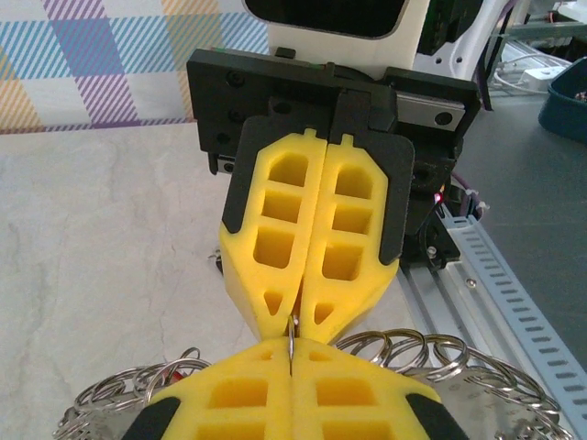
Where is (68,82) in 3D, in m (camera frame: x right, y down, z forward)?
(-0.383, -0.241, 0.620)

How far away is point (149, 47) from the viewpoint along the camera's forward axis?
595 millimetres

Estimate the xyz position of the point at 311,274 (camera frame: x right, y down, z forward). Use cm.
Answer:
(0.6, 1.4, 9.6)

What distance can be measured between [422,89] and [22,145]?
68.0 centimetres

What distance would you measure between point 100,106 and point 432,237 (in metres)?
0.608

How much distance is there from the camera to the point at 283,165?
0.353 ft

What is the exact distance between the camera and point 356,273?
0.099 metres

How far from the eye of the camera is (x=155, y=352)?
12.92 inches

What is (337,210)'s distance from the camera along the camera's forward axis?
0.336ft

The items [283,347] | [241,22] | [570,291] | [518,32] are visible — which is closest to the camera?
[283,347]

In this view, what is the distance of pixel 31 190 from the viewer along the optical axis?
504 millimetres

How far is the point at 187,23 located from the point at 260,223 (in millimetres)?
597

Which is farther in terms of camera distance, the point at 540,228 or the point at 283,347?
the point at 540,228

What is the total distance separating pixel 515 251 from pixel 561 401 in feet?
0.547

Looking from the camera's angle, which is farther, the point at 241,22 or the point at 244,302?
the point at 241,22

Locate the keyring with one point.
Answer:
(291,342)

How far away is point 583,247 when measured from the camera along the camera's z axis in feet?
1.355

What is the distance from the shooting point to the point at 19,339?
338 millimetres
